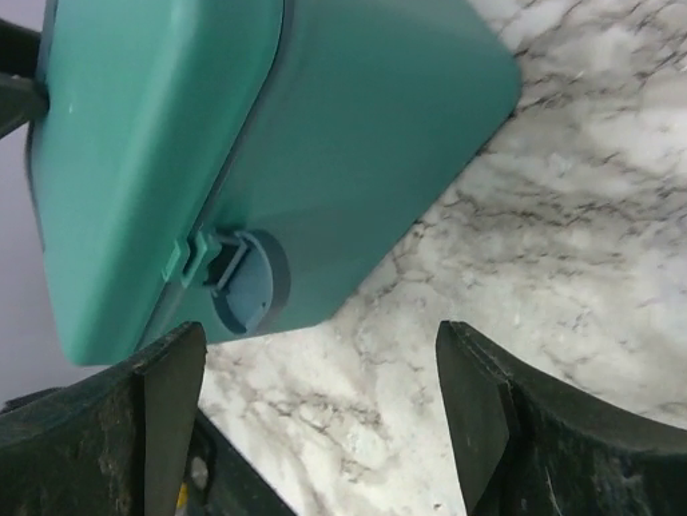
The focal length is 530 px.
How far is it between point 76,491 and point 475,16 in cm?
23.2

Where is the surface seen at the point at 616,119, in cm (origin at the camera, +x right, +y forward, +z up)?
(10.4, 19.9, 5.3)

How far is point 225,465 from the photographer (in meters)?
0.470

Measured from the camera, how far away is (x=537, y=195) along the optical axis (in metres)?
0.226

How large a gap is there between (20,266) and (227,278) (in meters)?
0.598

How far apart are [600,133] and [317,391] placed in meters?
0.236

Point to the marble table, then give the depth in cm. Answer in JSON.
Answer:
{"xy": [610, 211], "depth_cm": 20.2}

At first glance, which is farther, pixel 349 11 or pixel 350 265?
pixel 350 265

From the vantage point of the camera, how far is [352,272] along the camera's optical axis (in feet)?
0.946

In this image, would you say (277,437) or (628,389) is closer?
(628,389)

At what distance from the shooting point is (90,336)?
225 millimetres

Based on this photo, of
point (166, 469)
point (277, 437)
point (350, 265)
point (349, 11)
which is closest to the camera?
point (166, 469)

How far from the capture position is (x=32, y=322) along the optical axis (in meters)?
0.711

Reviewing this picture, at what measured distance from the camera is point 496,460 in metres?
0.095

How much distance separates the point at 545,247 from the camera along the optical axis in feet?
0.734

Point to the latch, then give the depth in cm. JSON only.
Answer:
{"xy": [243, 280], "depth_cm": 21.0}

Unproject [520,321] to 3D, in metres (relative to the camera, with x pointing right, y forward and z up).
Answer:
(0.079, 0.234, -0.028)

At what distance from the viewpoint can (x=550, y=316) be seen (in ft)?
0.732

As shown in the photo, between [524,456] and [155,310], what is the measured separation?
18.1 cm
